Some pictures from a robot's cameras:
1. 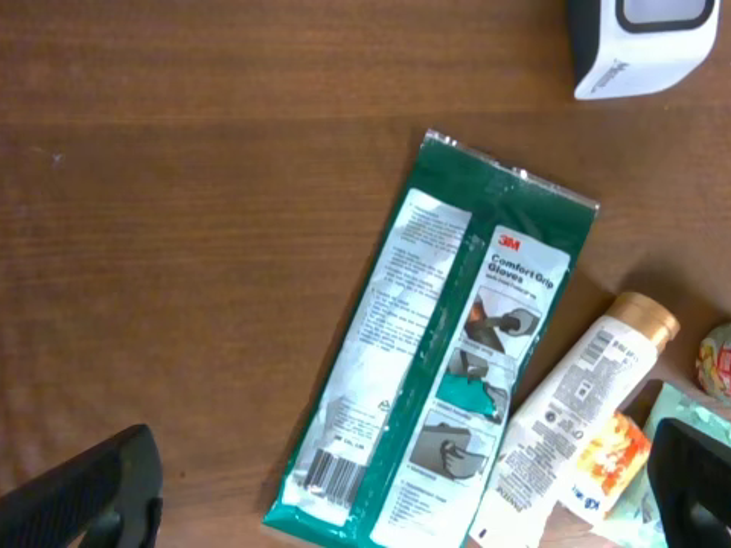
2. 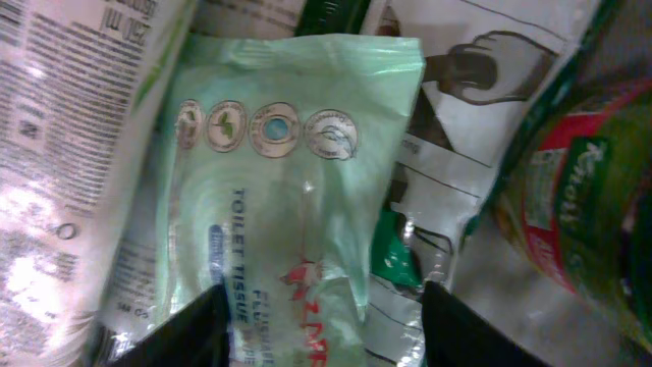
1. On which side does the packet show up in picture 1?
right
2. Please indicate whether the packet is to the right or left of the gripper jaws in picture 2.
left
